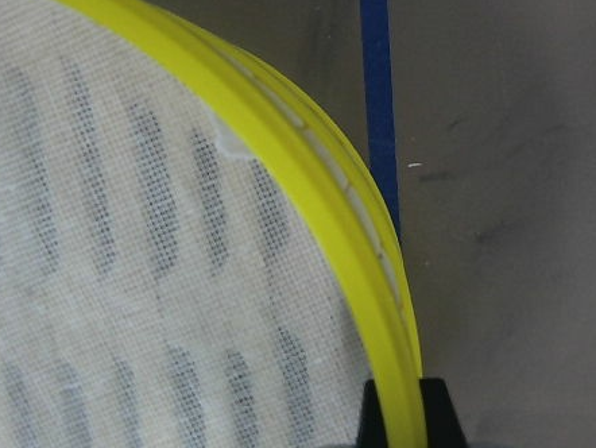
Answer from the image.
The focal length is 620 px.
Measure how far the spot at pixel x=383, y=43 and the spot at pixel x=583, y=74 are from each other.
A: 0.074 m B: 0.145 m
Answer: A
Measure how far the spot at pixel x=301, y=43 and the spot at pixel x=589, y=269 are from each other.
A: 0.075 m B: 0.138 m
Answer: B
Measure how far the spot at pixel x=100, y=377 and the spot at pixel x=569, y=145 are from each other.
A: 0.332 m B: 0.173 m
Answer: B
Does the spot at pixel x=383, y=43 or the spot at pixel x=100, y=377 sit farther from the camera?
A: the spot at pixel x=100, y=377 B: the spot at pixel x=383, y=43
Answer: B
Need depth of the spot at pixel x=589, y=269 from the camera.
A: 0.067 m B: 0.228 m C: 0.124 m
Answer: B
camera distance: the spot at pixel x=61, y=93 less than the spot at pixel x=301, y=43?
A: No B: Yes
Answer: B
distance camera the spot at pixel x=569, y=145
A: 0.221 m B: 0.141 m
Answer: A
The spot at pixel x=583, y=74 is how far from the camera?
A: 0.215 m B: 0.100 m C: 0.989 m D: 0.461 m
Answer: A
